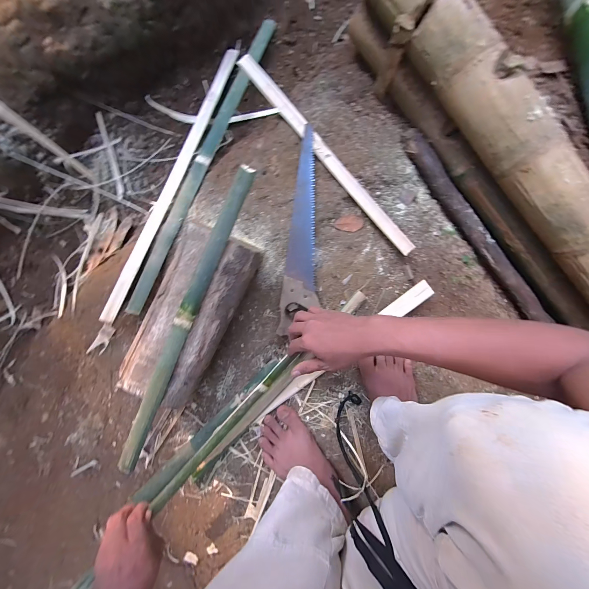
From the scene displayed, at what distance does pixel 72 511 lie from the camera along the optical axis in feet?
1.733

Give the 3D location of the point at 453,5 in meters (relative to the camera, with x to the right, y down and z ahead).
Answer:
(0.214, -0.389, 0.348)

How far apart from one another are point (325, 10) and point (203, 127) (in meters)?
0.414

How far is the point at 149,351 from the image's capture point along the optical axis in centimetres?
40.2

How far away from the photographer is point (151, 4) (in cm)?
49.7

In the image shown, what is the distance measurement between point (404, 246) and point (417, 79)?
0.903 feet

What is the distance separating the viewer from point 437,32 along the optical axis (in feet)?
1.188

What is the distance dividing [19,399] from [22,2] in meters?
0.742

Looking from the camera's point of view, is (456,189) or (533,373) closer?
(533,373)

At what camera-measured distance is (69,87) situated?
512mm

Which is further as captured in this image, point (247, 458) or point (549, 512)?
point (247, 458)

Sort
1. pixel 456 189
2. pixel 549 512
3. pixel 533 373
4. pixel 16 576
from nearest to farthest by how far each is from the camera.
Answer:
pixel 549 512 → pixel 533 373 → pixel 456 189 → pixel 16 576

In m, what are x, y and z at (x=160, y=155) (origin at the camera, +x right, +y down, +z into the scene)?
(-0.311, -0.323, 0.598)

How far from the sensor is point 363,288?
510 mm

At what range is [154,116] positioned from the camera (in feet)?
1.965

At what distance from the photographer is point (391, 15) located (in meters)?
0.386

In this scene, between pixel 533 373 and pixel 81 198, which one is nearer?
pixel 533 373

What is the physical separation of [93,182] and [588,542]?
2.777 feet

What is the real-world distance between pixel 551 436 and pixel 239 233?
1.577 feet

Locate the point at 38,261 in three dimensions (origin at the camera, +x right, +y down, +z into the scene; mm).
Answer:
(-596, -77, 601)

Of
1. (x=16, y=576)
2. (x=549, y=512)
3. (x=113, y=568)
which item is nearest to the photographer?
(x=549, y=512)

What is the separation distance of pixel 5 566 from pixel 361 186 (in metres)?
1.071

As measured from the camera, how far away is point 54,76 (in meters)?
0.499
